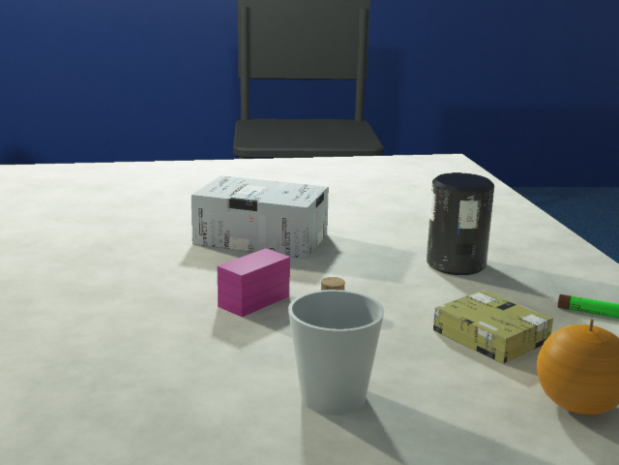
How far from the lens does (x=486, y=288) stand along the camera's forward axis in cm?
93.8

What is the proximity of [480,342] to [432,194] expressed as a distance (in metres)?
0.239

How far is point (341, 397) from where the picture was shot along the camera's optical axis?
2.204ft

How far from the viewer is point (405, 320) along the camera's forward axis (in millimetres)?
854

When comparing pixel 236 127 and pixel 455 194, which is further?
pixel 236 127

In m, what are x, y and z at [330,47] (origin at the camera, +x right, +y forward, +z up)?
(0.067, 2.608, 0.596)

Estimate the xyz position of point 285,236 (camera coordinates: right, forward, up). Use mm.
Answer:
(-30, 1012, -5)

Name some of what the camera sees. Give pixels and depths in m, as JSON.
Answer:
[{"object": "block", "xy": [253, 282], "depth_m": 0.854}]

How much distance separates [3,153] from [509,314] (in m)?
3.058

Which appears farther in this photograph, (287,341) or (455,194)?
(455,194)

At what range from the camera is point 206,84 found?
11.138 ft

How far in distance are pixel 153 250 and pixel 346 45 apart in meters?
1.728

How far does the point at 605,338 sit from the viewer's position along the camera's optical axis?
26.26 inches

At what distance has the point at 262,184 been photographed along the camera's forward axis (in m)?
1.081

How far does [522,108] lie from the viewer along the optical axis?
351.5 centimetres

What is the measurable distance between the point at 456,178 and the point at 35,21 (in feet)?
9.010

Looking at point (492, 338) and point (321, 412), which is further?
point (492, 338)

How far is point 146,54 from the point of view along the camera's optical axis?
3.338m
